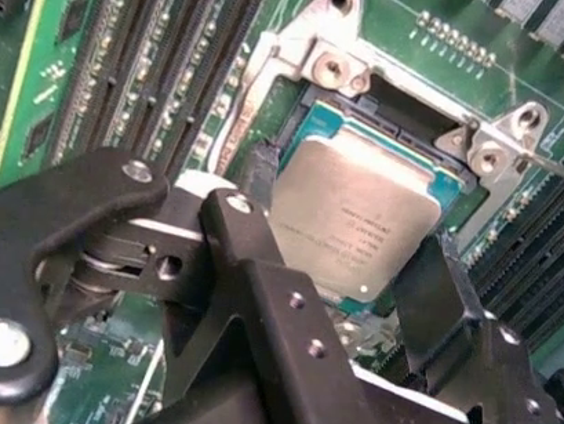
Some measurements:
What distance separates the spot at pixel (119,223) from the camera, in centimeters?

Approximately 9.6 centimetres

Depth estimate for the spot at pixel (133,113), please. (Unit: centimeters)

Approximately 13.8 centimetres

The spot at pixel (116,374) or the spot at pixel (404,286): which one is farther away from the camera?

The spot at pixel (116,374)

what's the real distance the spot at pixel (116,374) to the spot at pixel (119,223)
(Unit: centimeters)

Approximately 11.4 centimetres

